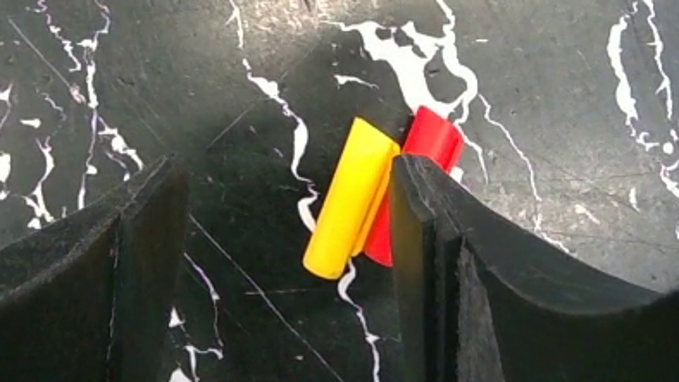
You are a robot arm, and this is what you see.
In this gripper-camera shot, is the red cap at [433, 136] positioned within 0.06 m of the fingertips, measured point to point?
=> Yep.
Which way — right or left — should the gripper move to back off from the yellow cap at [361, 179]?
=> left
